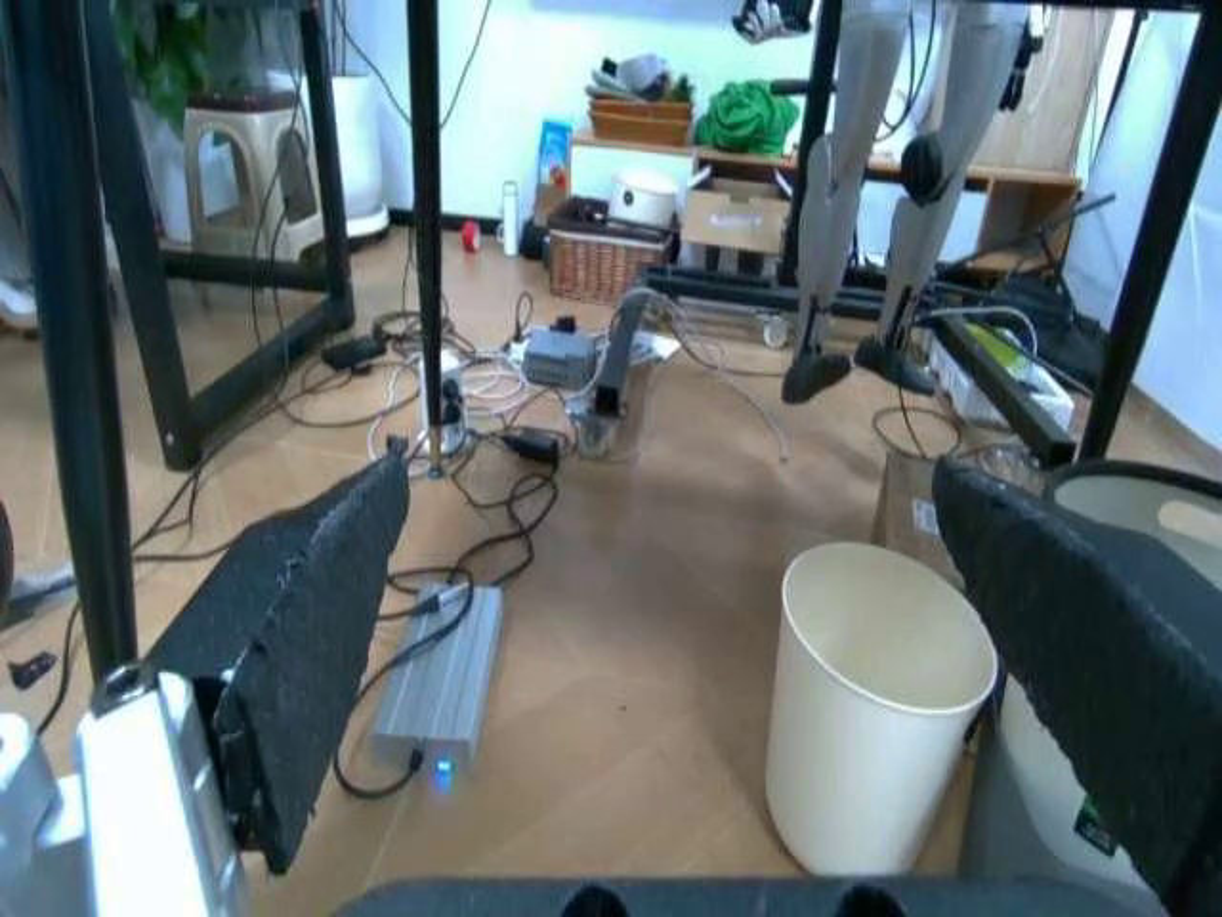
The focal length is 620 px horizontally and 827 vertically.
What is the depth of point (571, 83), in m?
2.593
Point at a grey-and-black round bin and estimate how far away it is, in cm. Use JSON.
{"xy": [1146, 509], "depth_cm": 58.5}
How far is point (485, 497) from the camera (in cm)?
130.5
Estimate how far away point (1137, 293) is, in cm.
97.2
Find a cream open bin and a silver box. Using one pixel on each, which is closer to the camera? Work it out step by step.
Cream open bin: pixel (867, 715), depth ≈ 61.1 cm
Silver box: pixel (440, 669), depth ≈ 89.6 cm
Comparison: 61.1 < 89.6
Answer: cream open bin
